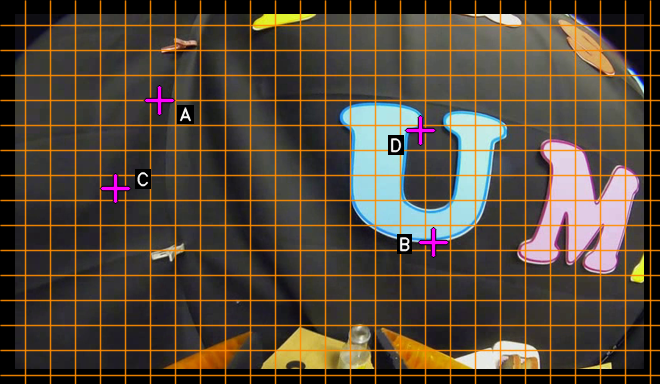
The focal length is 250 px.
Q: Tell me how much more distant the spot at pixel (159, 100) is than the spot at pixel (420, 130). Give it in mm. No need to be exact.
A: Around 93 mm.
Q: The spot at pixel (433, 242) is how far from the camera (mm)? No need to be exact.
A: Around 449 mm.
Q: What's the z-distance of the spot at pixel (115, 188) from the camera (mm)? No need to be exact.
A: Around 458 mm.
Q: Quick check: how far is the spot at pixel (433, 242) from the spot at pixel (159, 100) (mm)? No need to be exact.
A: Around 803 mm.
